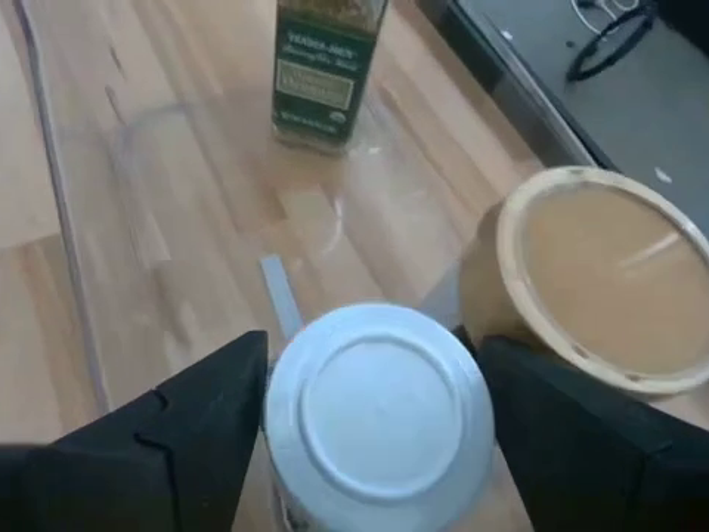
the green-labelled jar seen at column 328, row 67 depth estimate (inches): 8
the white-lidded spice jar seen at column 377, row 398 observed depth (inches): 4
the tan-lidded jar seen at column 612, row 281 camera depth (inches): 4
